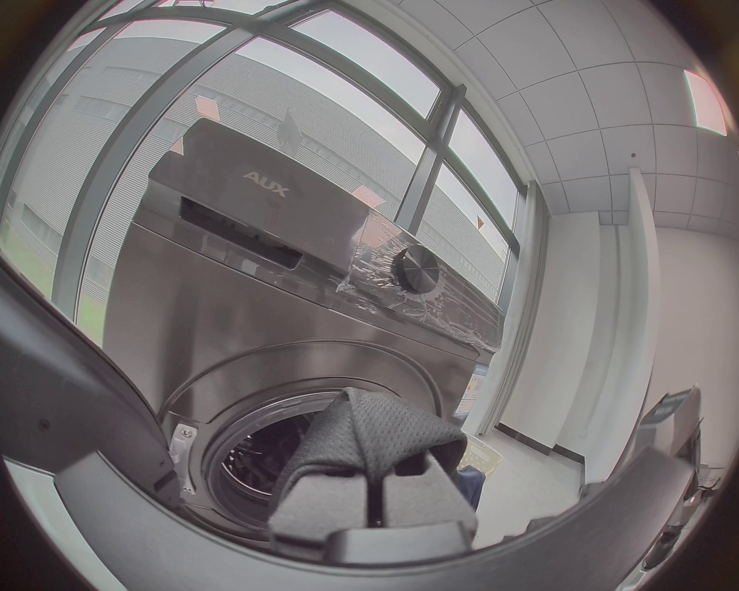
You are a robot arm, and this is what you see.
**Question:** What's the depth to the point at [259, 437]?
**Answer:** 43.4 centimetres

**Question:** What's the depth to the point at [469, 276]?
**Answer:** 154.1 centimetres

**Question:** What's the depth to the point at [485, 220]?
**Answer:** 161.1 centimetres

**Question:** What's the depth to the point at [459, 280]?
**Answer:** 28.9 centimetres

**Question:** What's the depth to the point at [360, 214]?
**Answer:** 20.3 centimetres

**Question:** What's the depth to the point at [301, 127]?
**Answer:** 82.4 centimetres

